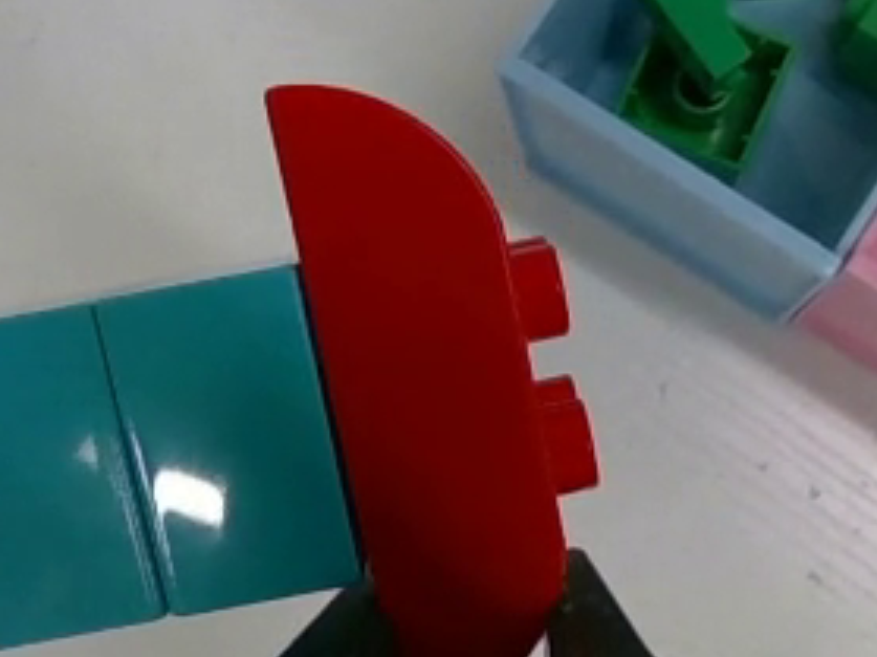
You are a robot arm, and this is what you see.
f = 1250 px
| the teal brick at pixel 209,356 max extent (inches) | 1.2 |
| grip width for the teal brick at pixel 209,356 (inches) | 0.7 |
